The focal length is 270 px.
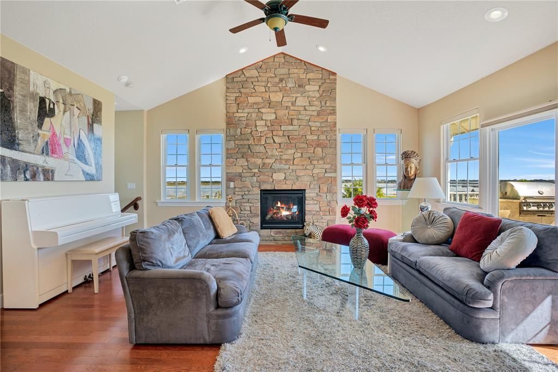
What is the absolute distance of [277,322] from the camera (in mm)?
2252

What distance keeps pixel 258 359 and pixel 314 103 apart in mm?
4697

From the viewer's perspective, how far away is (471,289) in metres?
1.93

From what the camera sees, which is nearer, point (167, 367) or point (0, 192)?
point (167, 367)

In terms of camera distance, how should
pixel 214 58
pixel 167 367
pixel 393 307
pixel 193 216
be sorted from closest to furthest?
pixel 167 367 → pixel 393 307 → pixel 193 216 → pixel 214 58

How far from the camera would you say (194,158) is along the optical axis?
5586 mm

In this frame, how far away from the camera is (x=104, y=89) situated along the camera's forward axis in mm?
4098

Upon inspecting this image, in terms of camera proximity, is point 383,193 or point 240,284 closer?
point 240,284

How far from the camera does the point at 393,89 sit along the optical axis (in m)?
5.07

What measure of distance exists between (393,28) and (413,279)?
303cm

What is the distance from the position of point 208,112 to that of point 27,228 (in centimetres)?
361

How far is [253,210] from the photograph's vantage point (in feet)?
17.9

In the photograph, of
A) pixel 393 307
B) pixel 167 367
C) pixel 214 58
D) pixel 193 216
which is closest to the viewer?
pixel 167 367

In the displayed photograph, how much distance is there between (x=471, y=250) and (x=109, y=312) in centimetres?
346

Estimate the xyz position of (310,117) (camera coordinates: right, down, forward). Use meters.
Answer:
(0.63, -1.38, 5.46)

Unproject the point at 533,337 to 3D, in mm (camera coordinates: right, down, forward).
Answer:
(1835, 1096, 1963)

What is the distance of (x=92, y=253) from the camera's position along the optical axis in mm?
3021

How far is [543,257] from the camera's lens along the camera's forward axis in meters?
2.09

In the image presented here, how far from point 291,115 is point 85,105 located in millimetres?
3389

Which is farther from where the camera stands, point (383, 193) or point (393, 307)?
point (383, 193)

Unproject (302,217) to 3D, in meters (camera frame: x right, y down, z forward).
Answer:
(0.48, 0.63, 5.50)

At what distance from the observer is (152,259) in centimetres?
204

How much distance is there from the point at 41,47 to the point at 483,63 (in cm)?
524
